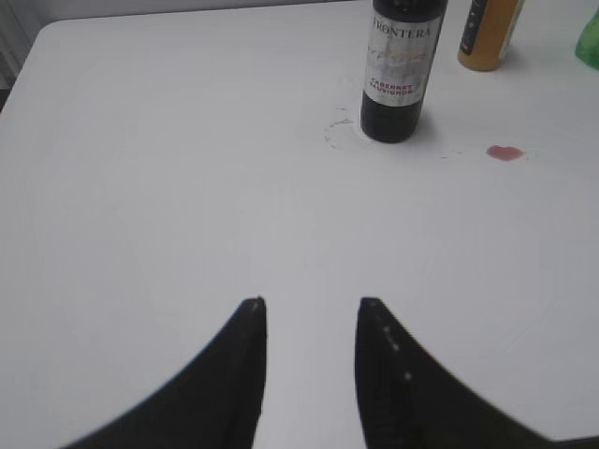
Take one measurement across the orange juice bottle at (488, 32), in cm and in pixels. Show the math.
Real size ≈ 5.0 cm
Opposite edges: (465, 26), (510, 38)
Size in the image = √((510 − 465)² + (38 − 26)²) = 47 px
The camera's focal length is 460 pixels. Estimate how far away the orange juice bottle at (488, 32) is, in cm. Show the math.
Distance = focal length × real size / size in the image = 460 × 5.0 / 47 = 48.9 cm
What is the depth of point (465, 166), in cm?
43.6
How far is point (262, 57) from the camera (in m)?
0.554
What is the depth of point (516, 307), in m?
0.344
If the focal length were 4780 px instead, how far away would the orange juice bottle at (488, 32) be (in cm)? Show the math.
Distance = focal length × real size / size in the image = 4780 × 5.0 / 47 = 508.5 cm
